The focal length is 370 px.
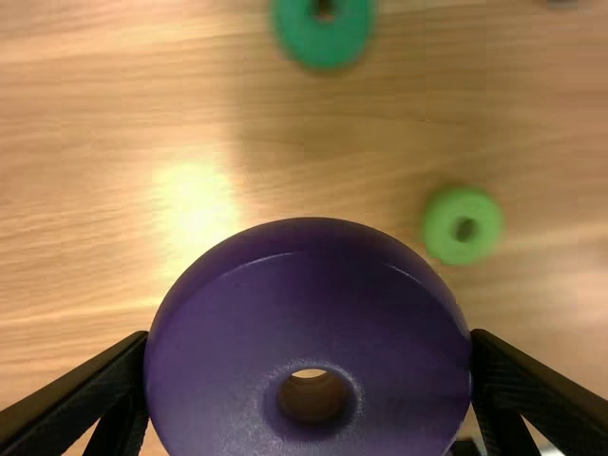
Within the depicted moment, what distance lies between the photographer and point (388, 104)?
0.232 metres

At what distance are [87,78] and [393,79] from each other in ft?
0.588

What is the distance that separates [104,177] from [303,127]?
12.7cm

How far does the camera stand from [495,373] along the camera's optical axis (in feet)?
0.231

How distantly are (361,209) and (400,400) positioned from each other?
0.179 m

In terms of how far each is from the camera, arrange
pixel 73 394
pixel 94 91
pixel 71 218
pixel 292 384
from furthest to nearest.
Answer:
1. pixel 71 218
2. pixel 94 91
3. pixel 292 384
4. pixel 73 394

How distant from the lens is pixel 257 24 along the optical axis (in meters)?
0.211

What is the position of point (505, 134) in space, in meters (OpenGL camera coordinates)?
(0.132, 0.061, -0.246)

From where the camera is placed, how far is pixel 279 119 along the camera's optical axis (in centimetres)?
22.8

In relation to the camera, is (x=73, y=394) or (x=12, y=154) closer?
(x=73, y=394)

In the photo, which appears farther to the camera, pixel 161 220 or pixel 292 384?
pixel 161 220

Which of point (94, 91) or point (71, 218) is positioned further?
point (71, 218)

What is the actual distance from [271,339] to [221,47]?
0.190m

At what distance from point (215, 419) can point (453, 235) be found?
0.682ft

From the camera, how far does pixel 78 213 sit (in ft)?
0.765

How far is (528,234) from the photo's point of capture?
0.271 m

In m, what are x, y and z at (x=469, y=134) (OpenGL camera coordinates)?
(0.107, 0.060, -0.243)

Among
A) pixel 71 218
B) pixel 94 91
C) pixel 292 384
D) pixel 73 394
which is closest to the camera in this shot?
pixel 73 394

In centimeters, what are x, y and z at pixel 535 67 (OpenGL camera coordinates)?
(14.5, 10.1, -23.4)

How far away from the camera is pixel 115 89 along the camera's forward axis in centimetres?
21.3

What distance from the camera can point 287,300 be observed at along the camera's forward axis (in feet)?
0.241

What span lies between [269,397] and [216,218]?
0.176 m

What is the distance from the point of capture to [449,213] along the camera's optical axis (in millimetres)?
238
